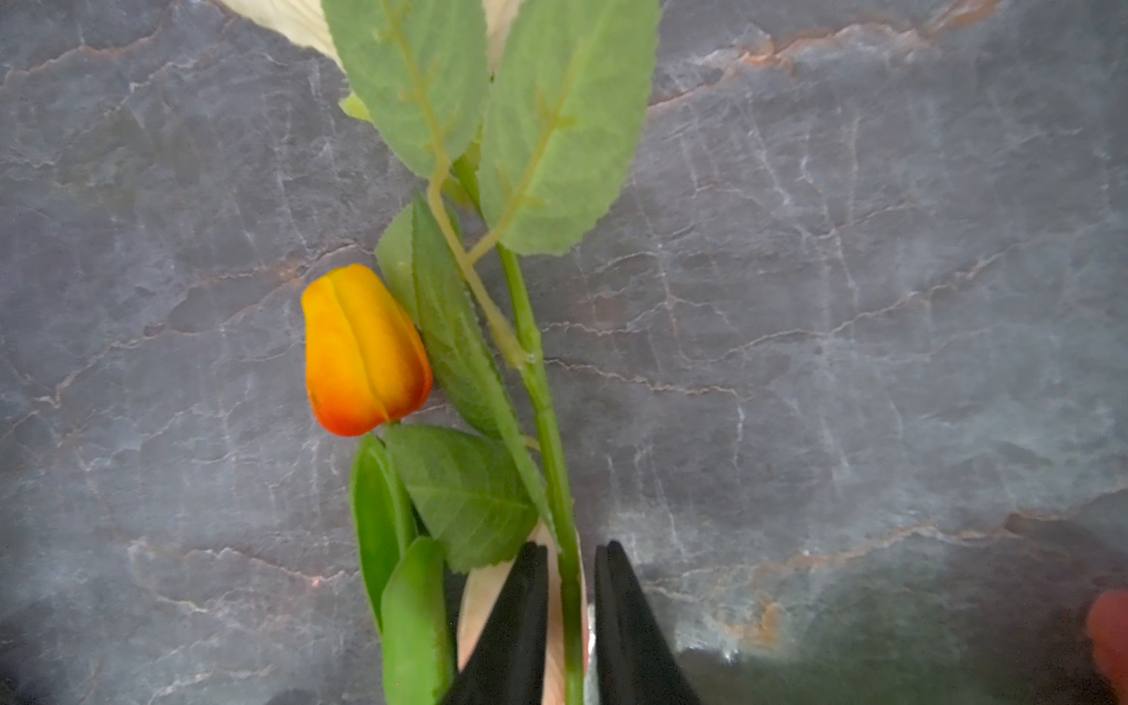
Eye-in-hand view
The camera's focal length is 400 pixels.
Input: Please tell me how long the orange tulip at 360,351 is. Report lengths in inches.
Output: That's around 1.6 inches.
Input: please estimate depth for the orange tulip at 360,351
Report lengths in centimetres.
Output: The camera is 10.3 centimetres from the orange tulip at 360,351.
